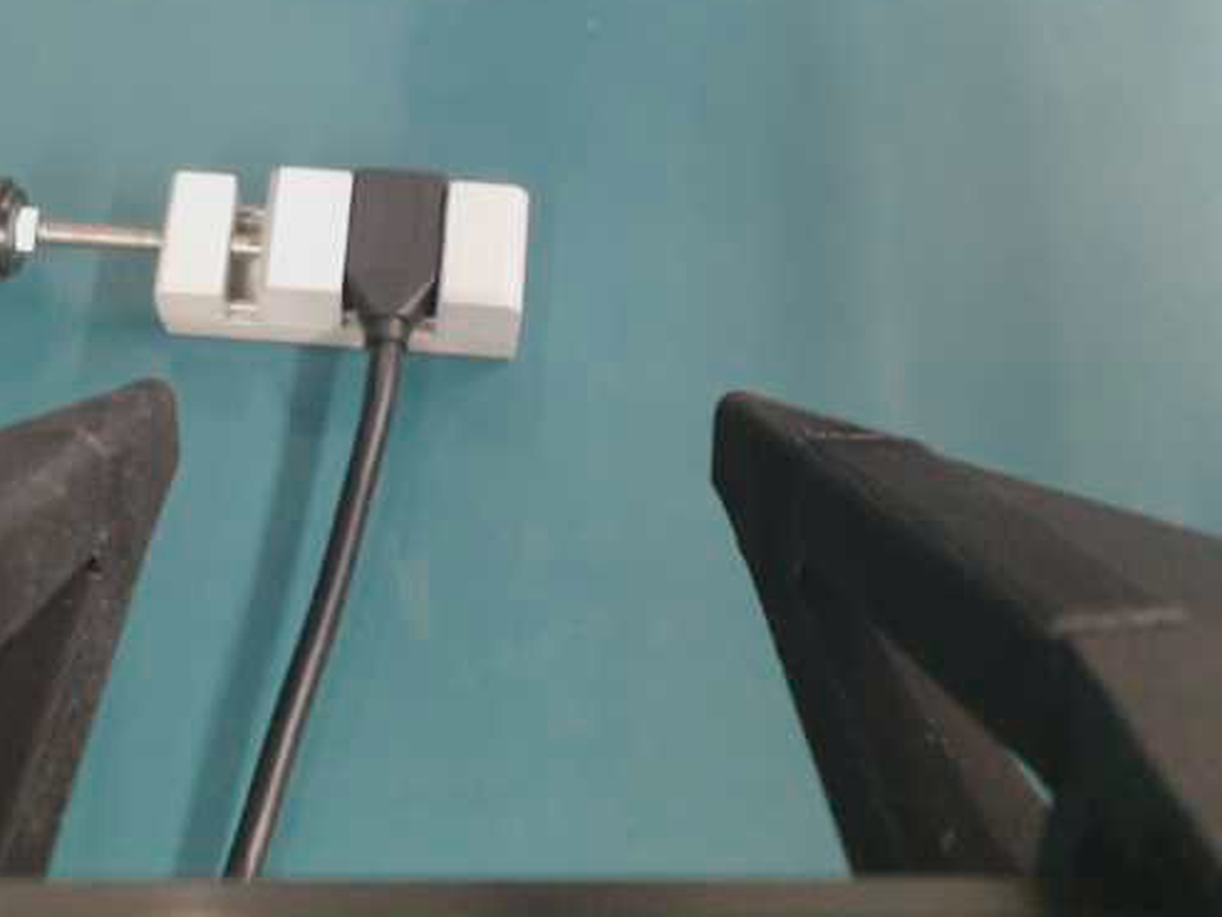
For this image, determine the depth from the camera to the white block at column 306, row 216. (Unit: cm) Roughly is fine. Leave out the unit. 27
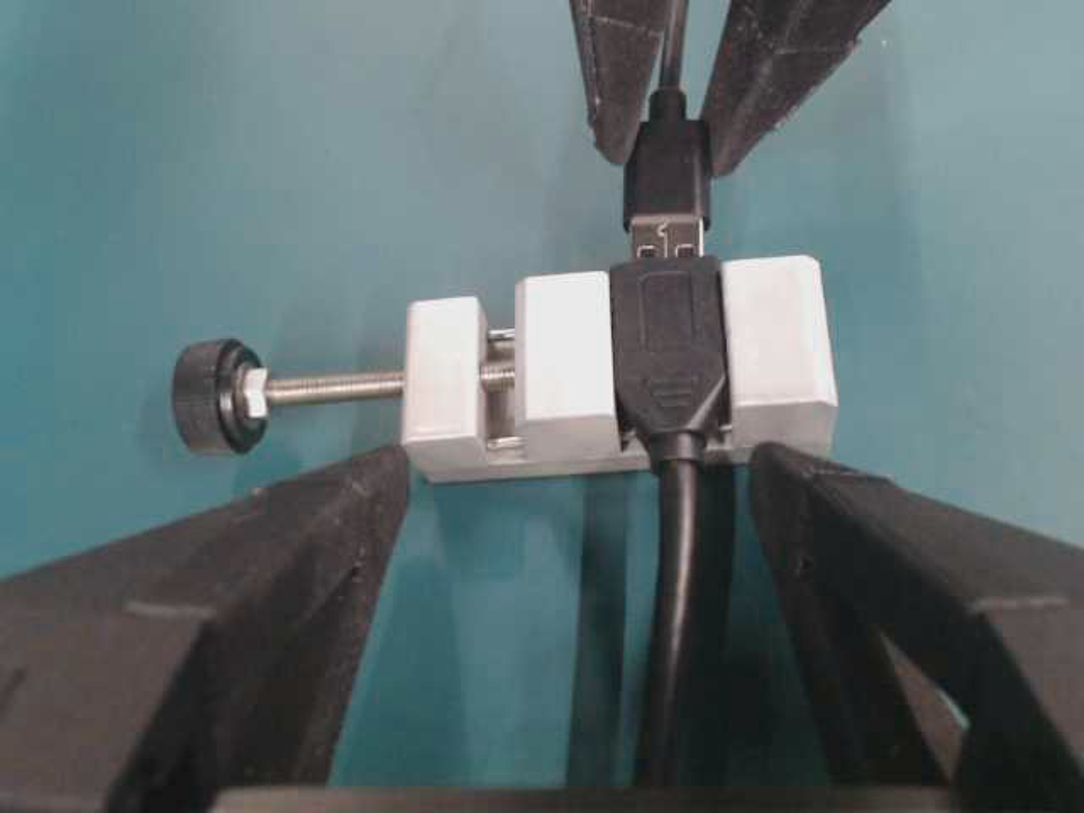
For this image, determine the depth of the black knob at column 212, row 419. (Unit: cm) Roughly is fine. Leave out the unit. 17
